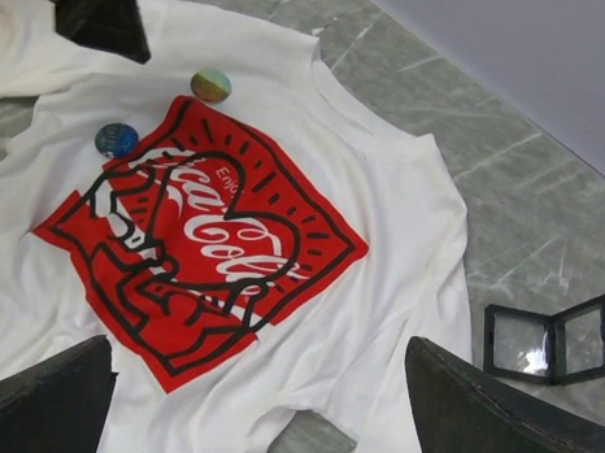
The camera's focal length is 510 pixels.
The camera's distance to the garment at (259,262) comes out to 19 in.
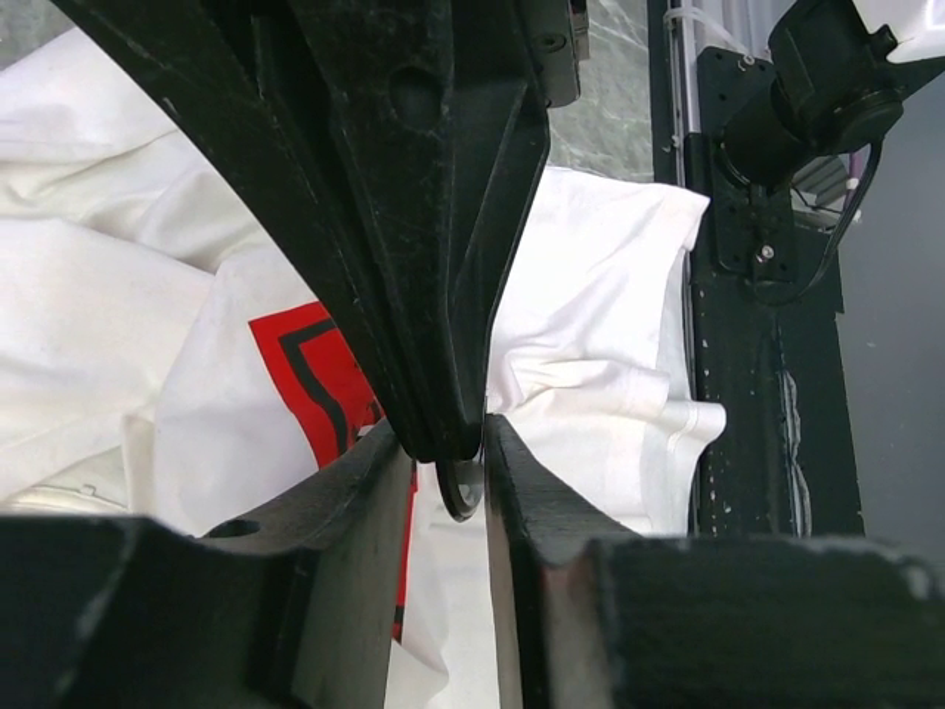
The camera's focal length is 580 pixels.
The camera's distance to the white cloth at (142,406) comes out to 12 in.
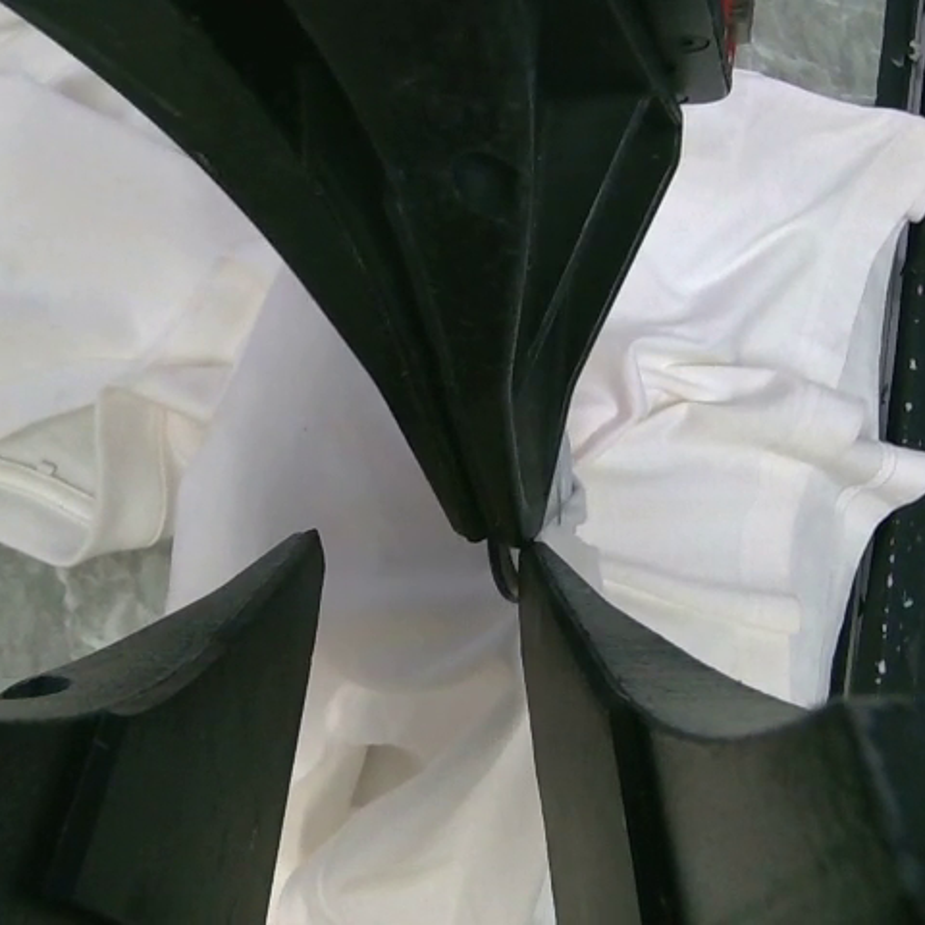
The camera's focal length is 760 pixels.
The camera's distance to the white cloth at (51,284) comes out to 11 in.
